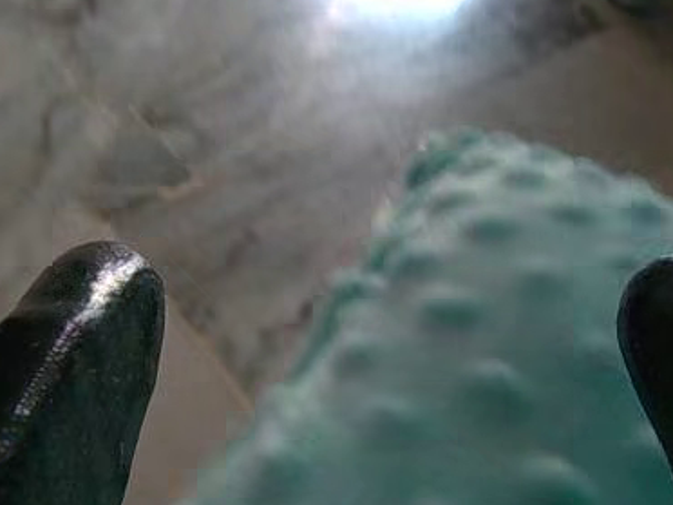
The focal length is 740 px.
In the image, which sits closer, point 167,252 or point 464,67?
point 167,252

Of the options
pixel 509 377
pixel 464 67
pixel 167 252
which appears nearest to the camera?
pixel 509 377

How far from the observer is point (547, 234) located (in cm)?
16.2

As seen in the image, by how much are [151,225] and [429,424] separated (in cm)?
54.1

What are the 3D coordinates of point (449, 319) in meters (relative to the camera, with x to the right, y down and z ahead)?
(0.022, 0.013, 0.145)

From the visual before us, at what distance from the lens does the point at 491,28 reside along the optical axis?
1025 mm

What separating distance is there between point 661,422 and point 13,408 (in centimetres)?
7.7

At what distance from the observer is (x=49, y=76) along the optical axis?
727mm

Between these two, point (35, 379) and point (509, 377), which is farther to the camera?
point (509, 377)

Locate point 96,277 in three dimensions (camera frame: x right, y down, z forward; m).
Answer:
(-0.029, 0.003, 0.088)

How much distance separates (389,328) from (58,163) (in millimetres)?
571

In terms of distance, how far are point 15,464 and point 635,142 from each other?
3.213 feet

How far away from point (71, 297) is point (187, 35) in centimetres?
79.2

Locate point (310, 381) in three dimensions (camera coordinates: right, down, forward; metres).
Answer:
(-0.005, 0.026, 0.148)

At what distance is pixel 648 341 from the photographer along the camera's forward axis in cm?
9.7

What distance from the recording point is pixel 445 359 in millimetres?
137

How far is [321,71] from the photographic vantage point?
2.775ft

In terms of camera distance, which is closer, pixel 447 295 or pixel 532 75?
pixel 447 295

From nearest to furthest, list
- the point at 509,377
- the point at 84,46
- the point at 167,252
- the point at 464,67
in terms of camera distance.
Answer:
the point at 509,377 → the point at 167,252 → the point at 84,46 → the point at 464,67

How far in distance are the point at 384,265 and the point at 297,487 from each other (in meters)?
0.066

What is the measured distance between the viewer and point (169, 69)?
0.780 meters

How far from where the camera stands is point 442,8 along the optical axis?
1.018 m

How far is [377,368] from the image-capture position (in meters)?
0.141
